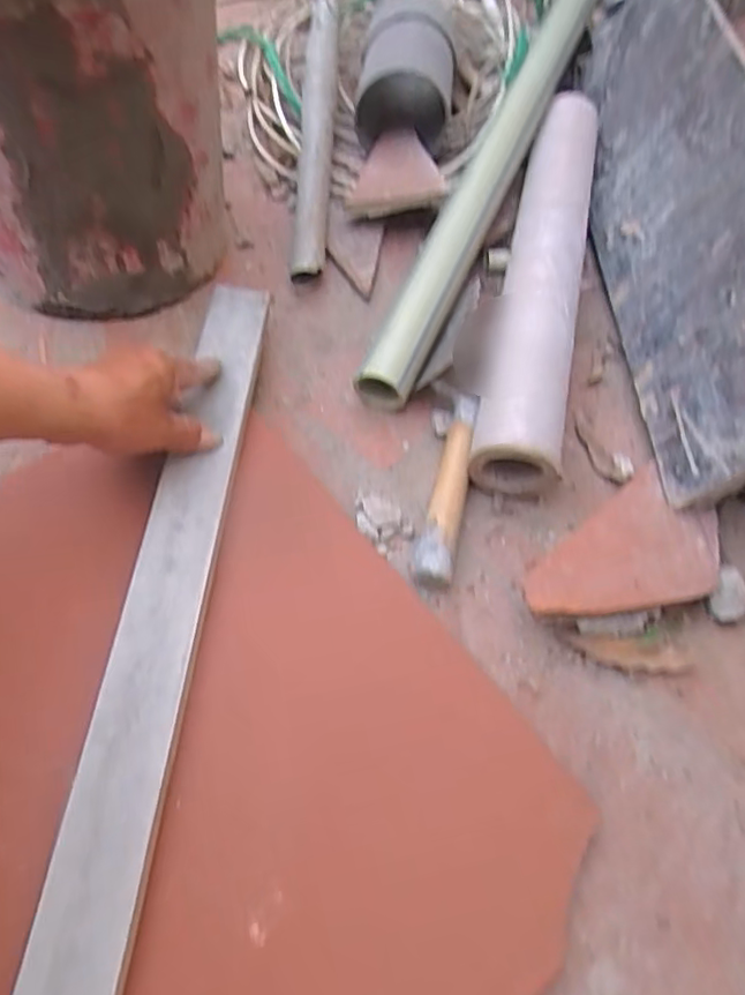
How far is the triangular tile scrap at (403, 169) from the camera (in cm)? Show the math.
Edges: (351, 192), (446, 192)
Actual size ≈ 10.6 cm
Size in the image = 446 - 351 = 95 px
Focal length ≈ 660 px
Distance from the camera = focal length · actual size / size in the image = 660 · 10.6 / 95 = 73.6 cm
